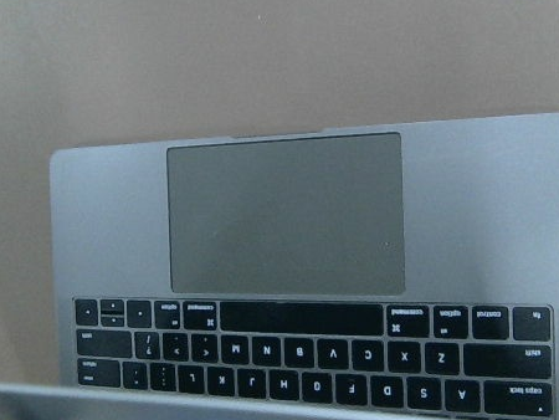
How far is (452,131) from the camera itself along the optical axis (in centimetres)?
28.9

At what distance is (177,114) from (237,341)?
138 millimetres

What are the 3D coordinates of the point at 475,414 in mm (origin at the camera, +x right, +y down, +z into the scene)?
(99, 103, 284)

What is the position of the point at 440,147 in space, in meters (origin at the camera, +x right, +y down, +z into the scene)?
(0.082, -0.032, 0.291)

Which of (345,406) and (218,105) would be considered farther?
(218,105)

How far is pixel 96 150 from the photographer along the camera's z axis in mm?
357

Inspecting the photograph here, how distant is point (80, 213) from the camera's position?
1.186ft

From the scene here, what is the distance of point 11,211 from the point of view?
38.7 cm

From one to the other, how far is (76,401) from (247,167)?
16.9 centimetres

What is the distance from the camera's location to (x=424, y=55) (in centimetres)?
29.8

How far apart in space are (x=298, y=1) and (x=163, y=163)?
4.73 inches

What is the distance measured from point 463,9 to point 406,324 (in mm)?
164

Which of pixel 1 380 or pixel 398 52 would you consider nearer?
pixel 398 52

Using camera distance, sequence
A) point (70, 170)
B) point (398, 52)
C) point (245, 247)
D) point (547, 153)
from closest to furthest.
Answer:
1. point (547, 153)
2. point (398, 52)
3. point (245, 247)
4. point (70, 170)

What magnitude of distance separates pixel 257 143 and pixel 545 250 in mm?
160

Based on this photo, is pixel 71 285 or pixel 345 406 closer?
pixel 345 406

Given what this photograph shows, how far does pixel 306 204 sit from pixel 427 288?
0.08 meters

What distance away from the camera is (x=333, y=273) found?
0.31 m

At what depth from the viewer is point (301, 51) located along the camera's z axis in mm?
320

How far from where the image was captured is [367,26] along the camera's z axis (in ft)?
1.01

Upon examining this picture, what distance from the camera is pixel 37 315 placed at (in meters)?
0.38

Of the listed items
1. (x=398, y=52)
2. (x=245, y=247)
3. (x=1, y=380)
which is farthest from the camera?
(x=1, y=380)

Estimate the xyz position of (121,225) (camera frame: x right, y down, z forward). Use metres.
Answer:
(-0.096, 0.009, 0.352)
